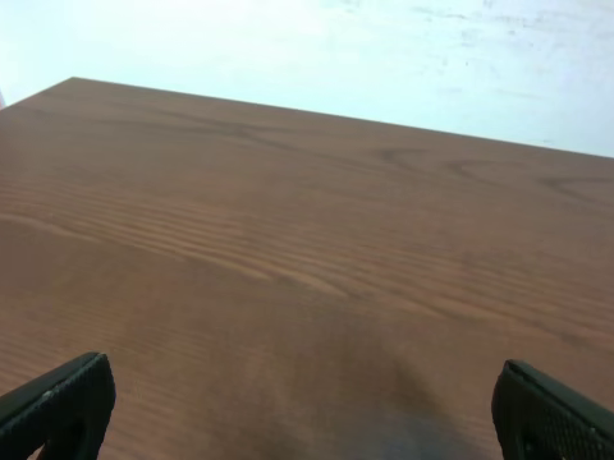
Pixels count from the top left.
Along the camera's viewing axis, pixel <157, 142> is 20.2 inches out.
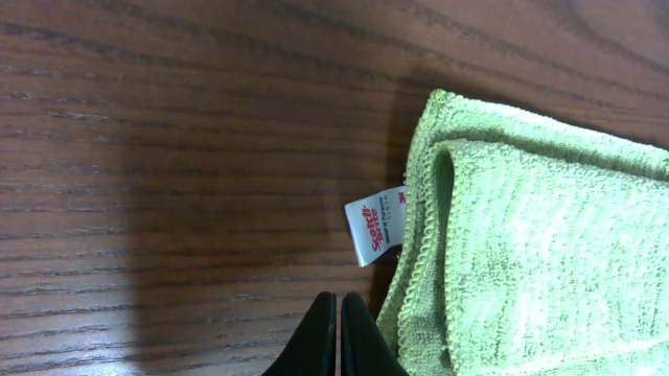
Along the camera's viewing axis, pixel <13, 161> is 3.4 inches out.
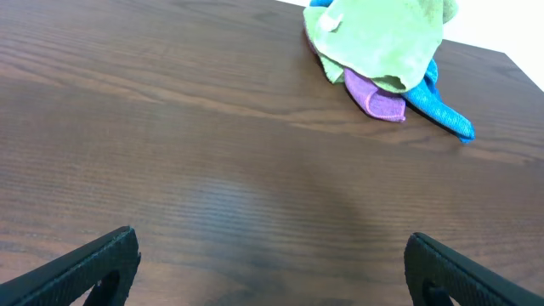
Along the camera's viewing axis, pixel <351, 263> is 9.0 inches out.
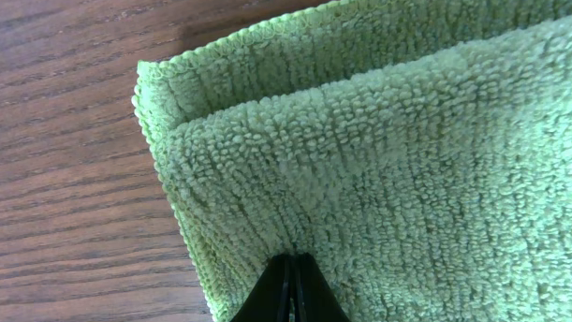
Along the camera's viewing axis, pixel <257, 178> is 3.1 inches out.
